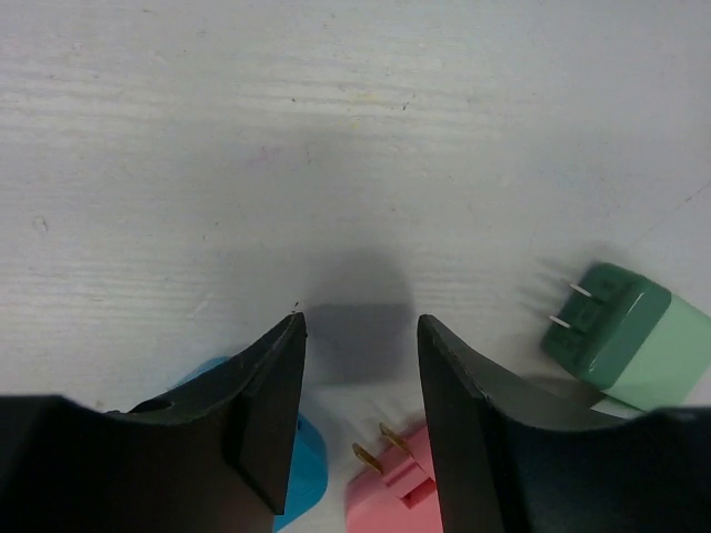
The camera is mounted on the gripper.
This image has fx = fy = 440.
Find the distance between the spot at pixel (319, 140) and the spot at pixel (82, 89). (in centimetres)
7.4 cm
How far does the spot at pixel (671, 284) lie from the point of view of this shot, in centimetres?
17.3 cm
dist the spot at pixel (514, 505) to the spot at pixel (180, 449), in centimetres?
4.7 cm
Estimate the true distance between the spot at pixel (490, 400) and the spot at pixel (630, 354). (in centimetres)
9.9 cm
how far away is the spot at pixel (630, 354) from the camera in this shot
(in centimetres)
14.8 cm
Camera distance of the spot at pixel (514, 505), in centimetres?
6.2 cm
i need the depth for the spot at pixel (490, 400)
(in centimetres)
7.7 cm
